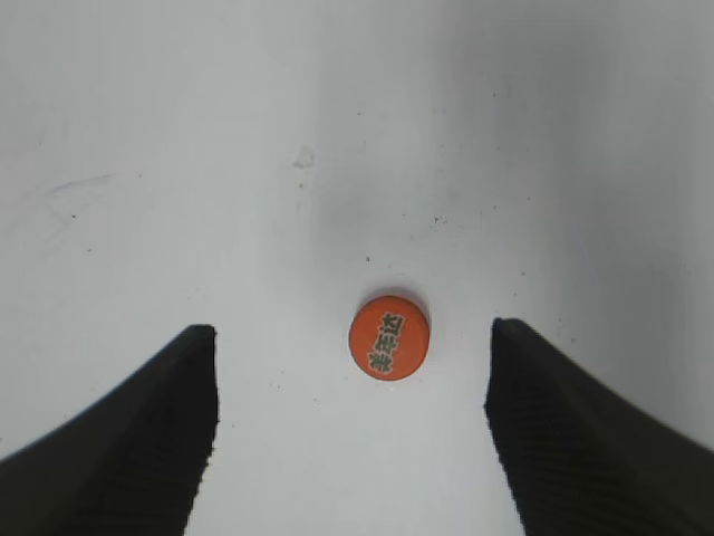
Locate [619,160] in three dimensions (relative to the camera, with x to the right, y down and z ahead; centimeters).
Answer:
(8.8, -3.0, 18.6)

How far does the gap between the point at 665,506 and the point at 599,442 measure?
0.050 ft

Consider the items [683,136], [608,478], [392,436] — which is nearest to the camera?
[608,478]

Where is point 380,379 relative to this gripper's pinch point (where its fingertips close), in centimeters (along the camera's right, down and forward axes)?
(0.9, 2.2, 7.6)

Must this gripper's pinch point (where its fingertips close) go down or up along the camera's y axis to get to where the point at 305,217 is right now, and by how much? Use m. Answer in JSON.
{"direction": "up", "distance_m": 0.037}

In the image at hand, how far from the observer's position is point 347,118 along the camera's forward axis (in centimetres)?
20.2

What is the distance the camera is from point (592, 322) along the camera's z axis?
19.2 centimetres

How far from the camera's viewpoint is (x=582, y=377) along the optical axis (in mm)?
92

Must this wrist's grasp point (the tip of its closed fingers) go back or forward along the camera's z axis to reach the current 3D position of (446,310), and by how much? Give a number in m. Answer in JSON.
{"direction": "forward", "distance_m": 0.080}

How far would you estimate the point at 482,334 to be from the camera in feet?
0.66

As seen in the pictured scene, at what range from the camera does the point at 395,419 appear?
0.686 feet

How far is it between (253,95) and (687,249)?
0.16 metres

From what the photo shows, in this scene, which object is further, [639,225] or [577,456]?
[639,225]

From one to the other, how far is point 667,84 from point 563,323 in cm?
8.6

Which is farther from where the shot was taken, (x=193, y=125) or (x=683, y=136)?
(x=193, y=125)

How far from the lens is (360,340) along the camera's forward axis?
0.650ft

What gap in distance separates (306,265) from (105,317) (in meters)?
0.09

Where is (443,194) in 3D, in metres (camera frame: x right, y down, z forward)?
(0.030, -0.019, 0.198)

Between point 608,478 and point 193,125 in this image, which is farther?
point 193,125

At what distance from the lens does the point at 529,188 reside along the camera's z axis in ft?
0.63

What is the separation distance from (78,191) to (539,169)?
7.11 inches

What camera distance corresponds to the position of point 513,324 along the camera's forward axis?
0.11 metres

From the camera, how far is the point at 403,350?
19.6 cm

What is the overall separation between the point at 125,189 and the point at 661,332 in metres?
0.21

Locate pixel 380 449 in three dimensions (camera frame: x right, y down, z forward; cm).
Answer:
(0.8, 7.7, 21.1)

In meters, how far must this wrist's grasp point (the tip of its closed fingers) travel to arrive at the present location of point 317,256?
0.09

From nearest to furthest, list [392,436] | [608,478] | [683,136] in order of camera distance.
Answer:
[608,478], [683,136], [392,436]
